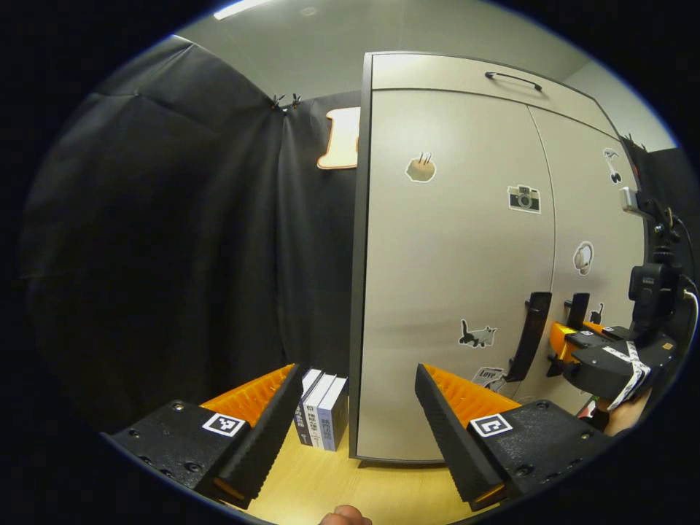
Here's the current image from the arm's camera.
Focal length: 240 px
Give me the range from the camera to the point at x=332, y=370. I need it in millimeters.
The depth is 820 mm.
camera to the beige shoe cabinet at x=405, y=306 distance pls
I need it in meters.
Close to 0.279 m.
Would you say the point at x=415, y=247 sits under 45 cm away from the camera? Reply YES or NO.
YES
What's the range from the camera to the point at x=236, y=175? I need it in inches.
It's about 24.0 in away.
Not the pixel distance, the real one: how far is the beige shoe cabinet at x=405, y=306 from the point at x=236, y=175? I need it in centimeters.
Best guess: 64.6 cm.
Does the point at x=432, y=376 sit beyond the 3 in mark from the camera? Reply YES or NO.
YES
